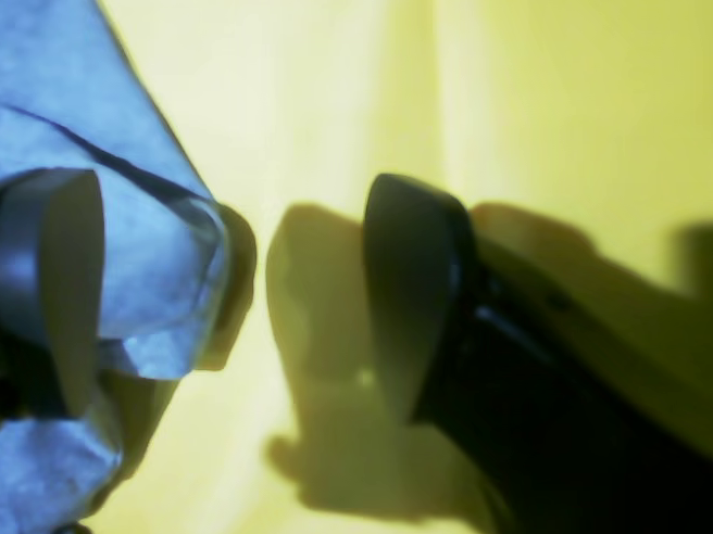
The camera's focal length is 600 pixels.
Operator: Find the distance between the spot at pixel (412, 506) and the camera. Report lengths in millimetres.
Robot: 174 millimeters
Operator: Does the spot at pixel (159, 123) fall at a range of less than 300 millimeters from the camera? (Y/N)
Robot: Y
Operator: How far into the scene is the spot at pixel (277, 162), counting from the camera? Report lengths in millimetres.
Robot: 185 millimeters
Operator: I'm wondering how far the spot at pixel (657, 243) is from the spot at pixel (159, 123). Report lengths in millimetres.
Robot: 148 millimeters
